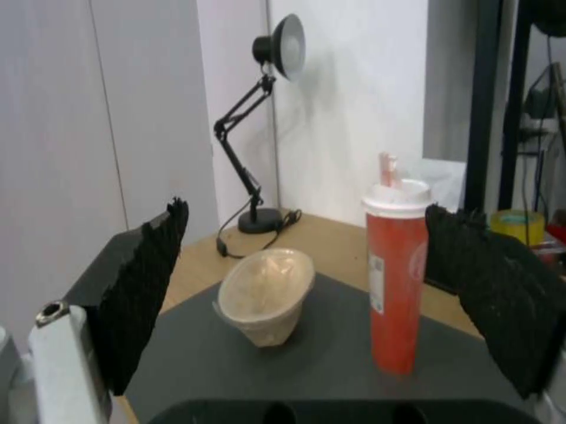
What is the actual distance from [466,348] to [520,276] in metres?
0.41

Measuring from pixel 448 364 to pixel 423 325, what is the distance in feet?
0.25

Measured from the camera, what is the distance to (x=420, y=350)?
1.364 feet

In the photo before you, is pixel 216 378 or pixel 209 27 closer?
pixel 216 378

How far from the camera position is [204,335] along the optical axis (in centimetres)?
48.4

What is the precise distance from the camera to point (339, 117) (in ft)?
2.84

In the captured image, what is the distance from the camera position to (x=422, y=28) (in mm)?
666

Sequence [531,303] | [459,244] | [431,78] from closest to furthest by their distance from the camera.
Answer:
[531,303] → [459,244] → [431,78]

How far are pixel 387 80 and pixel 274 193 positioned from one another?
507 millimetres

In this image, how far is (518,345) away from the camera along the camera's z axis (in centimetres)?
8.1

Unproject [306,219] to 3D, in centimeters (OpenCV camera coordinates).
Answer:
(7.6, 1.9, 95.8)

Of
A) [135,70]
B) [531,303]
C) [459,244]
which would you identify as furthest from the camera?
[135,70]

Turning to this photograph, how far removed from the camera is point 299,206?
3.423 ft

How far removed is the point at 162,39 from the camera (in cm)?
113.4

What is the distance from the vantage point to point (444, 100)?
0.76 m

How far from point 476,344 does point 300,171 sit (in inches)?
27.23

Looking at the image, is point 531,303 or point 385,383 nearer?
point 531,303

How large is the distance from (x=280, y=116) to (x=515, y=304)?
1.00 metres

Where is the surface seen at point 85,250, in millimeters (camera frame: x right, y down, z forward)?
(-711, 104, 1020)

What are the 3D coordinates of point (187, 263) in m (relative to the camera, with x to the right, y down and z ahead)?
(-0.251, 0.101, 0.742)

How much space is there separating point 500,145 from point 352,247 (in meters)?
0.84

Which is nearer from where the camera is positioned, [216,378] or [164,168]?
[216,378]

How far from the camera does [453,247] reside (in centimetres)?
10.6
